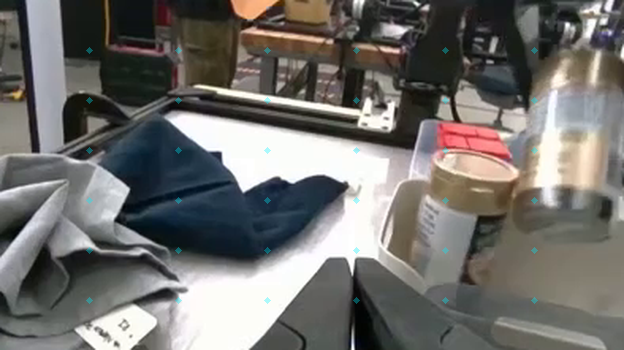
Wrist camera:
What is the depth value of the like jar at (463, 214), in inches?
12.0
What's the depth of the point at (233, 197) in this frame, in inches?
17.0
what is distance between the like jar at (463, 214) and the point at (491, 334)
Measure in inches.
2.8
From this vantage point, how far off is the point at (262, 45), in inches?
67.6
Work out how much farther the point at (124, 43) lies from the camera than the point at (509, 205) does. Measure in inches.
132.2
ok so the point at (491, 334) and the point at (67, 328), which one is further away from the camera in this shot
point at (67, 328)
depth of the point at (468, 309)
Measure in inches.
11.4
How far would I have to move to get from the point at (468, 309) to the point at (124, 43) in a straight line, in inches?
149.7
